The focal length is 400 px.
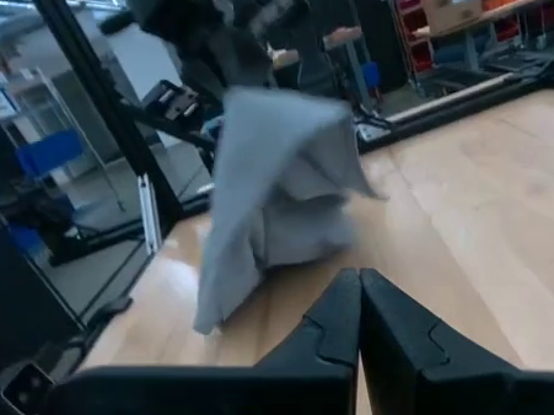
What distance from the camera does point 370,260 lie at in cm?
40.8

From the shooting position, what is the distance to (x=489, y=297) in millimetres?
294

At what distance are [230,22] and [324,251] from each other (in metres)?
0.250

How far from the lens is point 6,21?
4.103m

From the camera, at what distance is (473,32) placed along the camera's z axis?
2.823m

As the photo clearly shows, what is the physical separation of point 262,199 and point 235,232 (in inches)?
1.53

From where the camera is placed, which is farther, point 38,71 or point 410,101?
point 38,71

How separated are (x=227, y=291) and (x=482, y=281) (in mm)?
227

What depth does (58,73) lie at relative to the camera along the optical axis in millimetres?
4337

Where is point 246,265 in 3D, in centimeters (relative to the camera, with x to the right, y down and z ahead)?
(-2.8, 5.7, 39.5)

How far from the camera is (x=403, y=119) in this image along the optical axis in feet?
2.398

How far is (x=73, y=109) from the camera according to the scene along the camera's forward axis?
4395 millimetres

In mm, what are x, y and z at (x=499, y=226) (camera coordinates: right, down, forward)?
(216, 18, 364)

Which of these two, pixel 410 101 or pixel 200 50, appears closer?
pixel 200 50

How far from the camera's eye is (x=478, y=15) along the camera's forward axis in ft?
7.850

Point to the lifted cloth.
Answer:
[279,188]

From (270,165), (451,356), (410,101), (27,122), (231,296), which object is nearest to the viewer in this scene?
(451,356)

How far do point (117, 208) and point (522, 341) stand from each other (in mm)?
3685
